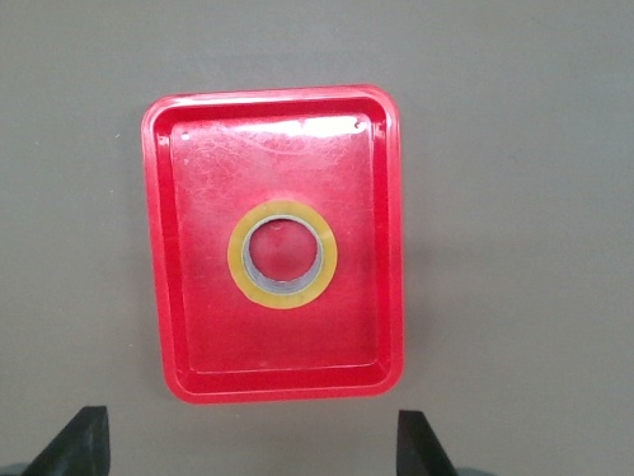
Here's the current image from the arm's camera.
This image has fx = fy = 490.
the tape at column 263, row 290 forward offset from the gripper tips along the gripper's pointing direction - 33.8cm
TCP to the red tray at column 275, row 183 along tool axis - 38.4cm
